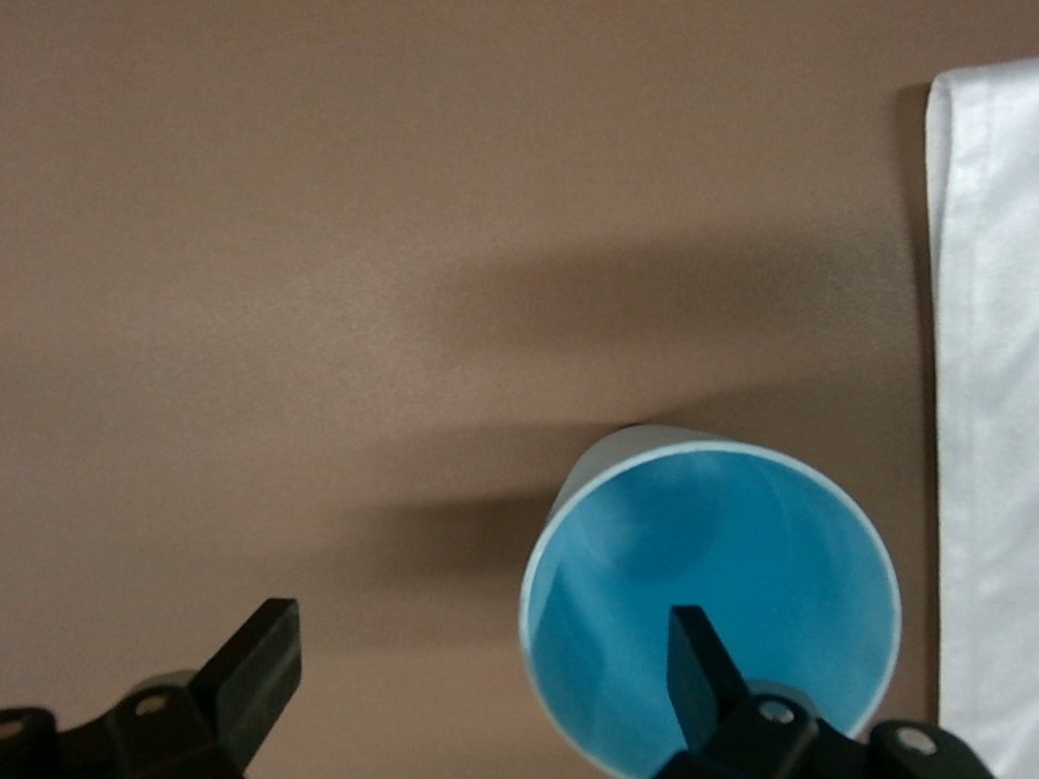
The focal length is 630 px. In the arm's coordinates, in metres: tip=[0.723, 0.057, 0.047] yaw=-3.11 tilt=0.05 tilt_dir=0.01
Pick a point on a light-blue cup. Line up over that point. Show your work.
Light-blue cup: at (669, 518)
Where the gripper would land: (501, 568)
Error right in the picture ~ 0.057 m
Error up in the picture ~ 0.017 m
Picture right, in the arm's axes = (cos(yaw), sin(yaw)) = (cos(-3.11), sin(-3.11)) = (-1.000, -0.032)
Picture up, in the arm's axes = (-sin(yaw), cos(yaw)) = (0.032, -1.000)
Move = error right * picture right + error up * picture up = 0.057 * (-1.000, -0.032) + 0.017 * (0.032, -1.000) = (-0.056, -0.019) m
New position = tip + move = (0.723, 0.057) + (-0.056, -0.019) = (0.667, 0.038) m
Distance to move = sqrt((-0.056)**2 + (-0.019)**2) = 0.059 m
Lined up before the move (within 0.02 m)? 0.059 >= 0.02, so no
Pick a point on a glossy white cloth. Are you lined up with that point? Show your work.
Glossy white cloth: at (982, 112)
Where the gripper would land: (501, 568)
Error right in the picture ~ 0.149 m
Error up in the picture ~ 0.141 m
Picture right, in the arm's axes = (cos(yaw), sin(yaw)) = (cos(-3.11), sin(-3.11)) = (-1.000, -0.032)
Picture up, in the arm's axes = (-sin(yaw), cos(yaw)) = (0.032, -1.000)
Move = error right * picture right + error up * picture up = 0.149 * (-1.000, -0.032) + 0.141 * (0.032, -1.000) = (-0.144, -0.146) m
New position = tip + move = (0.723, 0.057) + (-0.144, -0.146) = (0.579, -0.089) m
Distance to move = sqrt((-0.144)**2 + (-0.146)**2) = 0.205 m
Lined up (within 0.02 m)? 0.205 >= 0.02, so no
